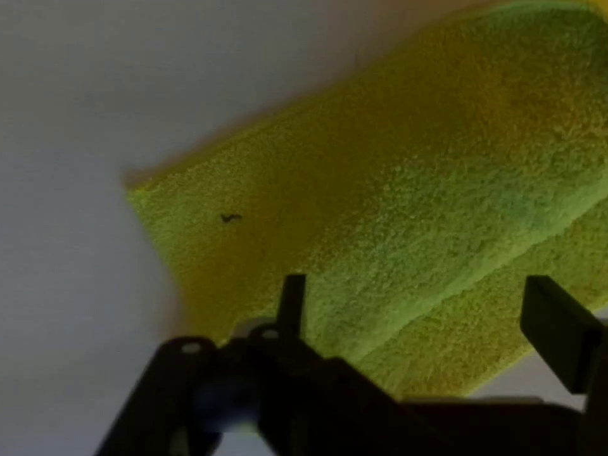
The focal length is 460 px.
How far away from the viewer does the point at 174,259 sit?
0.23 m

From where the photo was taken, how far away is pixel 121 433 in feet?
0.28

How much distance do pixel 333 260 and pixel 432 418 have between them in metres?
0.12

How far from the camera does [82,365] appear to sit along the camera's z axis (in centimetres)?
25.0

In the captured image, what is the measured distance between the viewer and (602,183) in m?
0.18

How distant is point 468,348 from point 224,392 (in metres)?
0.14

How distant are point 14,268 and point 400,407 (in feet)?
0.77

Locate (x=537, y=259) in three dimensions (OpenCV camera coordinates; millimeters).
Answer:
(103, 14, 200)

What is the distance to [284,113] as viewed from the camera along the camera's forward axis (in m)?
0.20

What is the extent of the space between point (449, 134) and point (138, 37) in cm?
14.1

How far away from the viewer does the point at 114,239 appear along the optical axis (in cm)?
23.6

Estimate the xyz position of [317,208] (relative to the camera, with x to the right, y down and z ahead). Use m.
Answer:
(0.006, -0.009, 0.208)

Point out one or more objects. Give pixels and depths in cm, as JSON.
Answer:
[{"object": "cloth", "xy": [428, 209], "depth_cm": 19.7}]

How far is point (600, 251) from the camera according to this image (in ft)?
0.64

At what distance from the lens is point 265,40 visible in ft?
0.65

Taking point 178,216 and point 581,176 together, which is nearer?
point 581,176

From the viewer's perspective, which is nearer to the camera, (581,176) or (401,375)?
(581,176)
